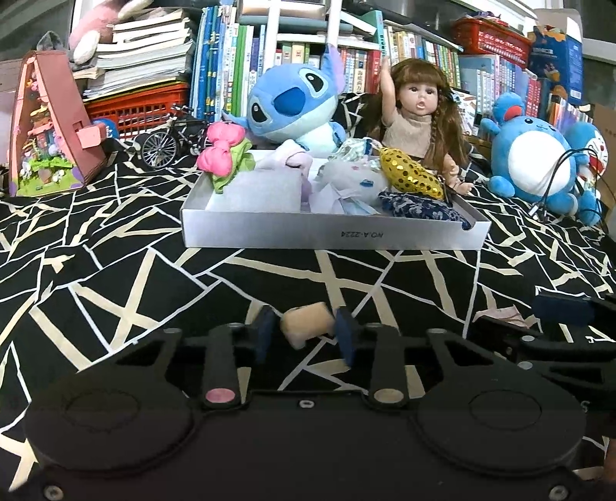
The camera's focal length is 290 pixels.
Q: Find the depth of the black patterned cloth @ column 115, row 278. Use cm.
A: It's 18.9 cm away.
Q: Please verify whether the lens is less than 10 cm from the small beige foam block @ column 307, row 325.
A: No
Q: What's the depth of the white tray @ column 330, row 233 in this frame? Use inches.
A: Close to 9.5 in.
